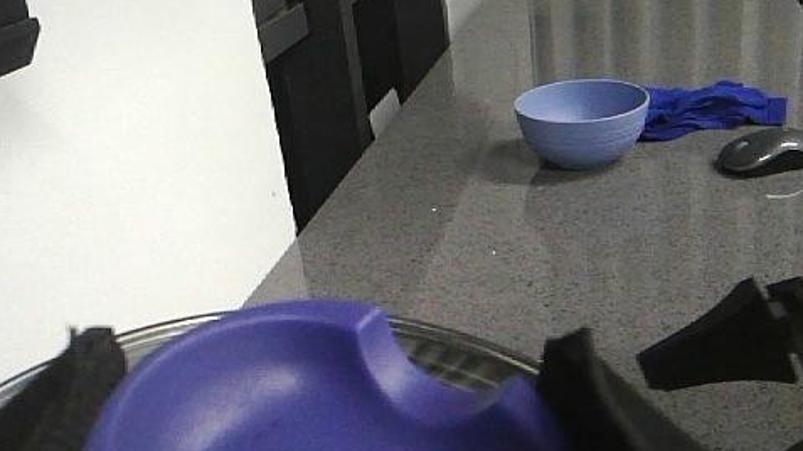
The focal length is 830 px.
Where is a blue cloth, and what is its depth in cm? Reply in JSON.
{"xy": [714, 105], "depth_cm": 97.9}
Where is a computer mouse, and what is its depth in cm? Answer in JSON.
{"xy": [768, 147], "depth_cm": 84.4}
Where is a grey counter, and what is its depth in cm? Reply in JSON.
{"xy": [605, 243], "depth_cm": 76.8}
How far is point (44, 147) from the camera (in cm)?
51.1
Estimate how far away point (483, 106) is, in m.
1.17
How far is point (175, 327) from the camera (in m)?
0.21
